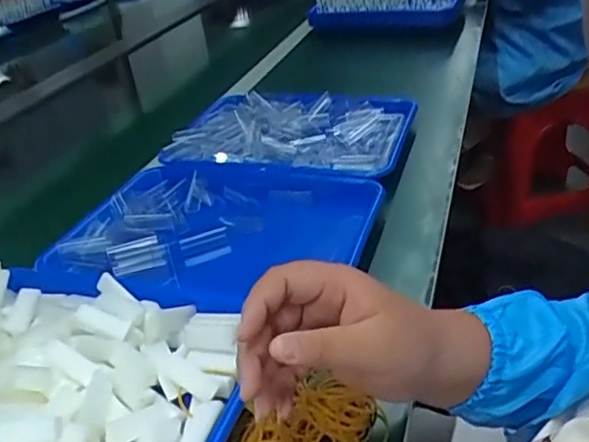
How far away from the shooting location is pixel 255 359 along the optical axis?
1.096 ft

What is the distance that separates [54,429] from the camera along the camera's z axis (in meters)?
0.372

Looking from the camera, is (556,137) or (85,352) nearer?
(85,352)

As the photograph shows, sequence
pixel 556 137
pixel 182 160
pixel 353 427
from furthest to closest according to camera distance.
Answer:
pixel 556 137 → pixel 182 160 → pixel 353 427

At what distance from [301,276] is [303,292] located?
1.1cm

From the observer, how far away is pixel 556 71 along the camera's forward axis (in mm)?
1365

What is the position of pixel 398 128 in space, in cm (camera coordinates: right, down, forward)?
(14.2, -12.6, 77.2)

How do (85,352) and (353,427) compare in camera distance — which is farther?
(85,352)

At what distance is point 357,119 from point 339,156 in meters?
0.099

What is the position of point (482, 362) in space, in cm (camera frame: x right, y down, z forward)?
(12.2, 9.2, 36.7)

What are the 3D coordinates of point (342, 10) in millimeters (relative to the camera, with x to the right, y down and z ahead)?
(98, -426, 1146)

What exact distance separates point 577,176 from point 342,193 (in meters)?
1.438

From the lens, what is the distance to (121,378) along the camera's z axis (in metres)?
0.443

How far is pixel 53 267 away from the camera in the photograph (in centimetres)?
59.1

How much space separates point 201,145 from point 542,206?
4.022 feet

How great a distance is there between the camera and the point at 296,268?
0.341 metres

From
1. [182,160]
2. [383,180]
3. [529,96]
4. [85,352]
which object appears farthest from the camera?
[529,96]

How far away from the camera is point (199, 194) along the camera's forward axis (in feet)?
2.361

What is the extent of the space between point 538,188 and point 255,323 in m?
1.696

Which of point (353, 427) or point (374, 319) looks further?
point (353, 427)

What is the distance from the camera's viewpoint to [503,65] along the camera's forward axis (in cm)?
134.2

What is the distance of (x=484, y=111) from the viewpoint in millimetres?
1646

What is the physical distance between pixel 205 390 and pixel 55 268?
247 mm
